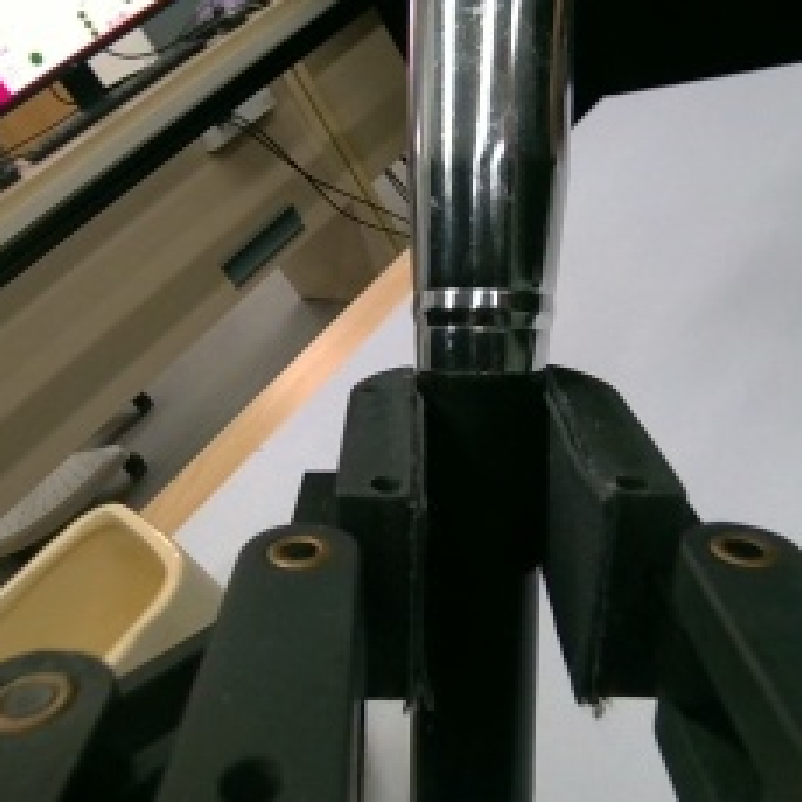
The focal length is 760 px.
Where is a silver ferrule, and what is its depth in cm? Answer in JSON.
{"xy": [488, 22], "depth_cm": 8.8}
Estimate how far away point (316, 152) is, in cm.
164.6
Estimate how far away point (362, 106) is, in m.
1.695
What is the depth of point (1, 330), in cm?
130.6
